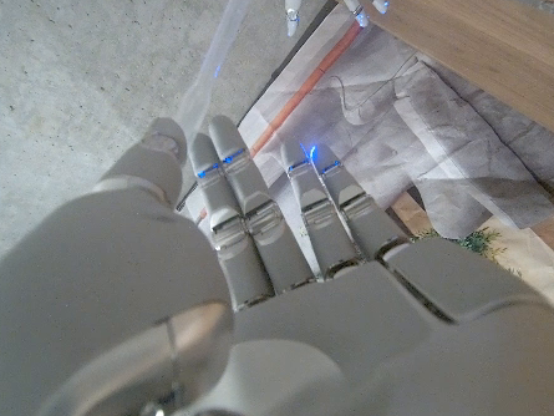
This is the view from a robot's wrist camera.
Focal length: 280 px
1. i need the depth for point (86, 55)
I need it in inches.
Maybe 27.4 in.
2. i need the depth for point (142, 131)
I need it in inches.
Maybe 34.8 in.
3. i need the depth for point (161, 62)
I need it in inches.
Maybe 30.9 in.
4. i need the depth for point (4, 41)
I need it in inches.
Maybe 24.3 in.
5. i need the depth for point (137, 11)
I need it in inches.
Maybe 27.1 in.
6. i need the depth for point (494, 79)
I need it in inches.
Maybe 20.0 in.
